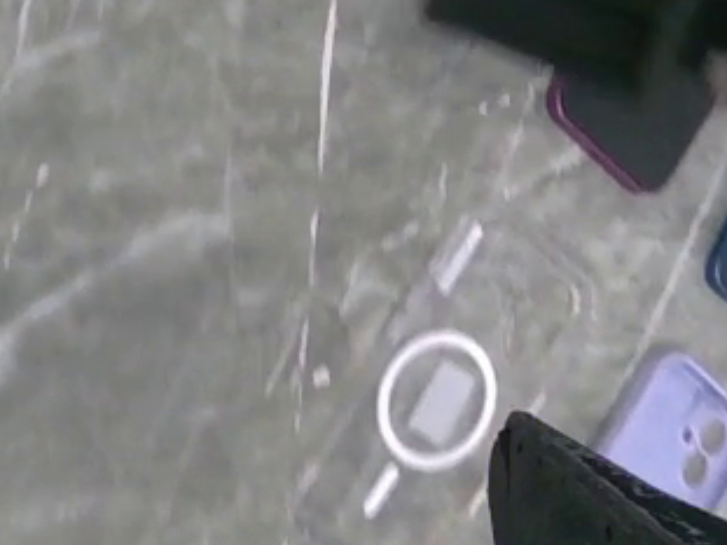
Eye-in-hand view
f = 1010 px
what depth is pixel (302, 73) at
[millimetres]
It's about 363 mm away.

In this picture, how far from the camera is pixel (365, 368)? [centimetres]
I'd estimate 38.9 cm.

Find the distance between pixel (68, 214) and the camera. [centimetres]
Depth: 32.6 cm.

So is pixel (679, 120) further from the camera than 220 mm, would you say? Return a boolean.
true

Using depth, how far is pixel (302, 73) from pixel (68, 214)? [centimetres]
That's roughly 9.8 cm.

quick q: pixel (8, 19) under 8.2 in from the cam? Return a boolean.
false

